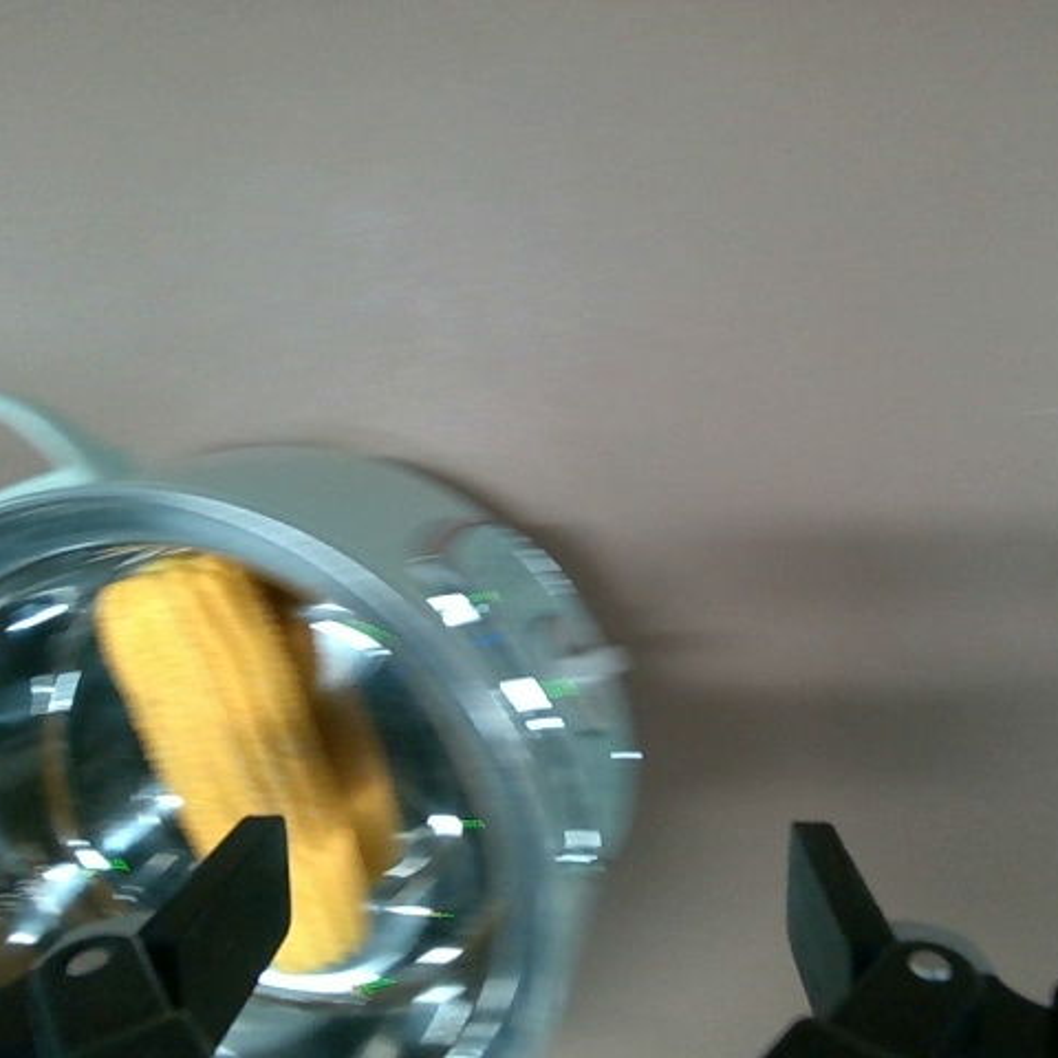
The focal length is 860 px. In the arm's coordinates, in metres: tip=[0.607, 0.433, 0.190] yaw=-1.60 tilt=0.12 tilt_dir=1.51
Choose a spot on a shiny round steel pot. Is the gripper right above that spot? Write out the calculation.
Shiny round steel pot: at (532, 730)
Going straight down, the gripper lands at: (626, 626)
Offset right in the picture ≈ -0.017 m
Offset up in the picture ≈ -0.002 m
Picture right, in the arm's axes = (cos(yaw), sin(yaw)) = (cos(-1.60), sin(-1.60)) = (-0.029, -1.000)
Picture up, in the arm's axes = (-sin(yaw), cos(yaw)) = (1.000, -0.029)
Move = offset right · picture right + offset up · picture up = -0.017 · (-0.029, -1.000) + (-0.002) · (1.000, -0.029) = (-0.002, 0.017) m
New position = tip + move = (0.607, 0.433) + (-0.002, 0.017) = (0.605, 0.450) m
Length of the move = √((-0.002)² + 0.017²) = 0.017 m
Lined up (within 0.02 m)? 0.017 < 0.02, so yes
